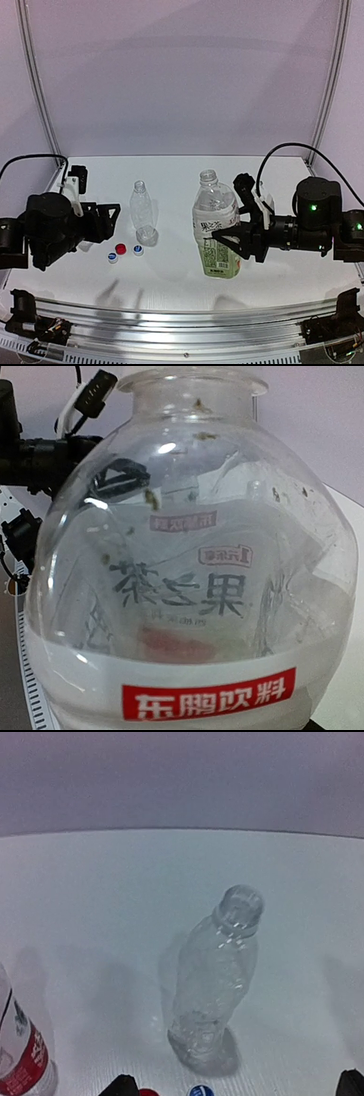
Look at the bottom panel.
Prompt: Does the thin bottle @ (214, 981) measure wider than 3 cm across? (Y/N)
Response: Y

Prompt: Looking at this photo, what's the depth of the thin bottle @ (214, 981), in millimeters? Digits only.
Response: 240

